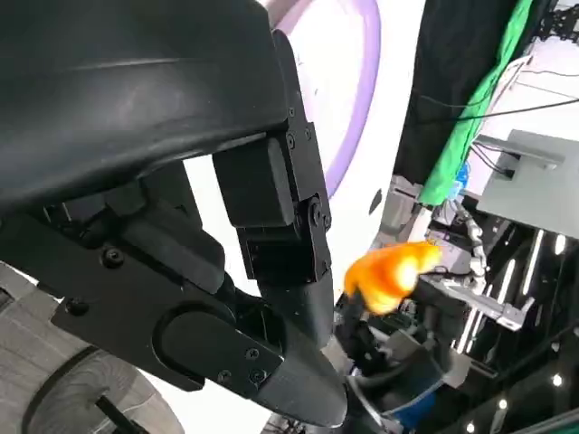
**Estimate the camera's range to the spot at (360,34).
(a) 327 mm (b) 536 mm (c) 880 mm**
a

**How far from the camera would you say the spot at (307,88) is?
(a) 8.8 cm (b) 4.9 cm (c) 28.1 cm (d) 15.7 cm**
c

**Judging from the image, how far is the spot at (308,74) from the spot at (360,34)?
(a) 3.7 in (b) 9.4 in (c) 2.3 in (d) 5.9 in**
a

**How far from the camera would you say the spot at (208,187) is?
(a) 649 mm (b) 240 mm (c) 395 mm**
b

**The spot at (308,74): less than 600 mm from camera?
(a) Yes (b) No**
a

